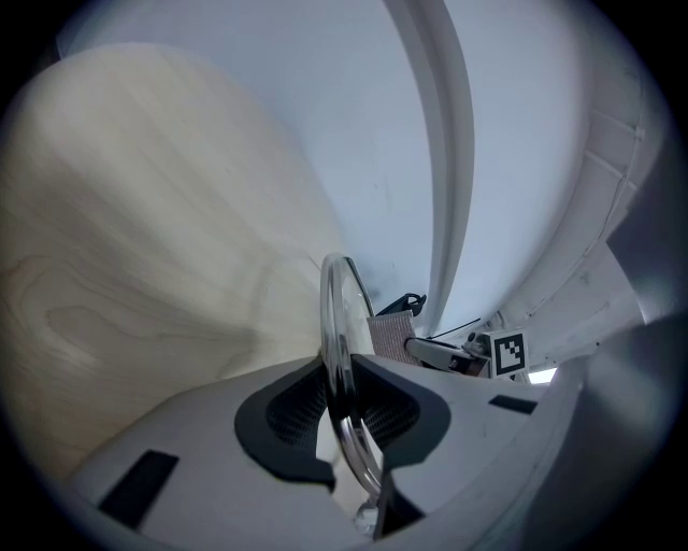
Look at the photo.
- In terms of distance to the camera, which is greater: the surface at (x=416, y=202) or the surface at (x=213, y=337)?
- the surface at (x=416, y=202)
- please estimate depth for the surface at (x=427, y=211)
No need to be exact. Spell it out.
- ninety-two centimetres
- The surface at (x=254, y=177) is less than 10 centimetres from camera, true?
- no
- Give the depth of the surface at (x=315, y=339) relative to the camera. No need to be exact. Spell it out.
- twenty-one centimetres
- Estimate depth: the surface at (x=424, y=269). No need to be exact. Spell it out.
- one hundred thirty-five centimetres
- Depth to the surface at (x=386, y=265), please. No need to be exact. Spell it out.
- one hundred twenty-four centimetres
